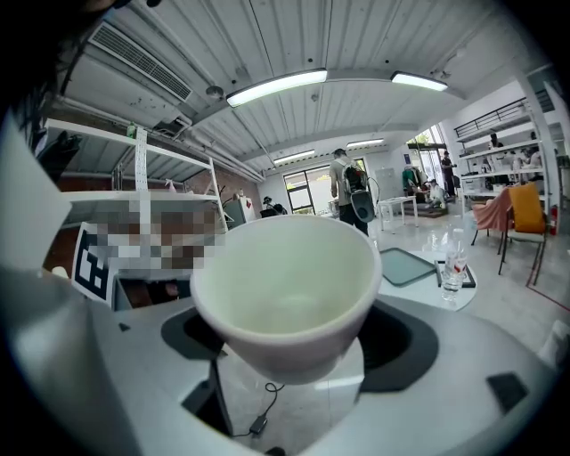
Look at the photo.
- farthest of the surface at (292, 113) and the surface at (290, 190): surface at (290, 190)
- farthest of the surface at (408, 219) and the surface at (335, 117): surface at (408, 219)
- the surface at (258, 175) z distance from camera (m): 4.4
